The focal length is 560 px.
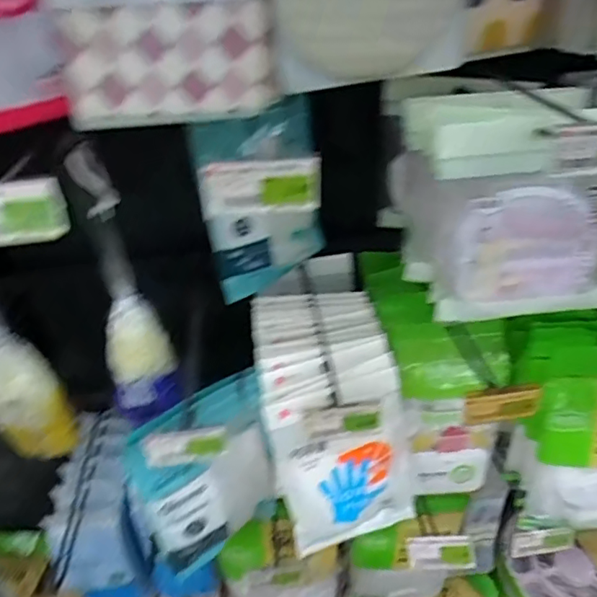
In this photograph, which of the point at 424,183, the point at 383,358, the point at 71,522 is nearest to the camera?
the point at 424,183

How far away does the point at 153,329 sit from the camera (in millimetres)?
721

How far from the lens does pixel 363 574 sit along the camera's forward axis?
0.91 meters

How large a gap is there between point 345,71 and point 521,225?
0.779 ft

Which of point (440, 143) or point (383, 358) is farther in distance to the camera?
point (383, 358)

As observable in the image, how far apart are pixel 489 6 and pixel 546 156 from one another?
0.16 meters

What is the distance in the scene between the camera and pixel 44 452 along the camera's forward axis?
0.73 meters

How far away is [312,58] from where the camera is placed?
43.4 cm

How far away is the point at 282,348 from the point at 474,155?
0.32 metres

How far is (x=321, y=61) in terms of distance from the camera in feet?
1.43

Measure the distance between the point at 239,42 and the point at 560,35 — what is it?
0.36m

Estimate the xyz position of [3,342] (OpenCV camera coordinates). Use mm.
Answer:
(-333, 49, 633)

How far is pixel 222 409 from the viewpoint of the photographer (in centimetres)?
66.5

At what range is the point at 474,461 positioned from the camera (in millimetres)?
760

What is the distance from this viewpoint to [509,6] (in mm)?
540

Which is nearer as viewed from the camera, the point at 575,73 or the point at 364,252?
the point at 575,73

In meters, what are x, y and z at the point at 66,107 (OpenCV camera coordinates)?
(-0.178, -0.146, 0.431)

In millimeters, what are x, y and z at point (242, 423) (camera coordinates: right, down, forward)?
(-67, 149, 670)

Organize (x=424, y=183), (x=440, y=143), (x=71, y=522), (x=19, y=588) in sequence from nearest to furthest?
(x=440, y=143) → (x=424, y=183) → (x=71, y=522) → (x=19, y=588)

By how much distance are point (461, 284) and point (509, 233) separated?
0.07 m

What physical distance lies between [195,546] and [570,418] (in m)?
0.48

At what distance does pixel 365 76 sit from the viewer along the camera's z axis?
44.6cm

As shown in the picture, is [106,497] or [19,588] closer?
[106,497]
